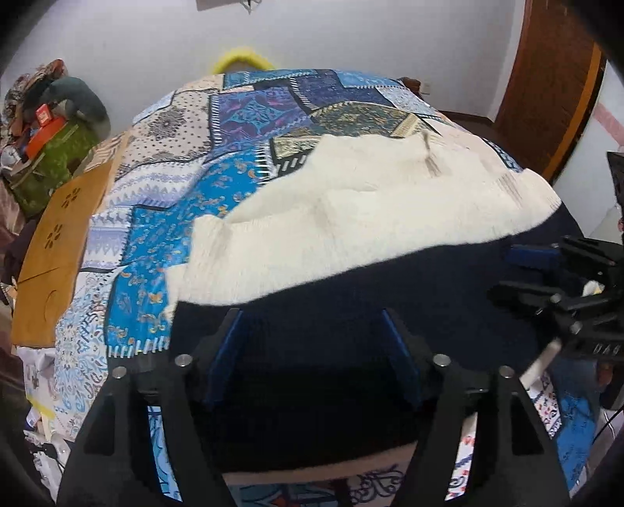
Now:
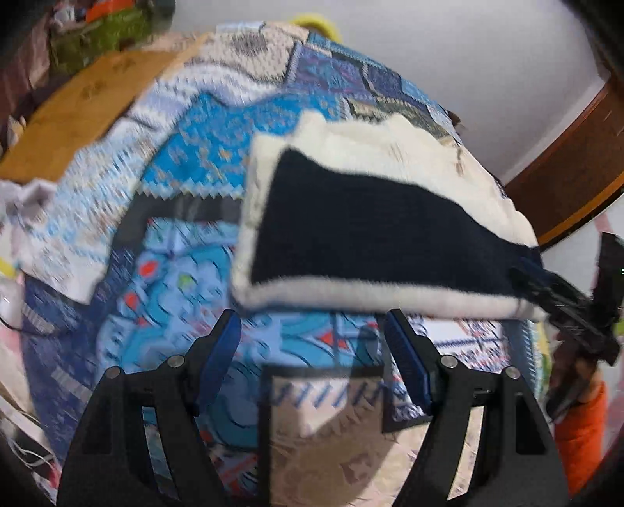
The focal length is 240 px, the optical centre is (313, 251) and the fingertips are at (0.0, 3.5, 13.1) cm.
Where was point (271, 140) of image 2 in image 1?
[174, 279]
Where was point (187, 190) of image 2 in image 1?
[138, 350]
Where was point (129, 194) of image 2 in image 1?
[104, 360]
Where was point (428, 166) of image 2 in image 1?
[380, 193]
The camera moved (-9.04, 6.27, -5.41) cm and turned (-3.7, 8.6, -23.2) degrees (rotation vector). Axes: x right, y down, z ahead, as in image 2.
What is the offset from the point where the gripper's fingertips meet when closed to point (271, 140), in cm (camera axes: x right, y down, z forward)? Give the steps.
Same point in image 1: (174, 279)
Lens distortion: too large to triangulate
Depth ≈ 20.9 cm
Right of the camera ≈ -4.0 cm
Down from the camera ≈ -10.6 cm
From the fingertips = (right, down, depth) - fingertips = (-4.0, -10.6, 20.9) - (0.0, 3.5, 13.1) = (-4.0, -14.1, 7.8) cm
Is that point where the fingertips would close? no
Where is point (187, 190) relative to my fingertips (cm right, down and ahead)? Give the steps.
Same point in image 1: (138, 350)
Lens distortion: too large to triangulate
Depth ≈ 20.0 cm
Right of the camera ≈ -12.0 cm
Down from the camera ≈ -5.8 cm
From the fingertips = (right, down, depth) - fingertips = (-12.0, -5.8, 20.0) - (0.0, 3.5, 13.1) = (-12.0, -9.3, 6.9) cm
Is that point where the fingertips would close? no
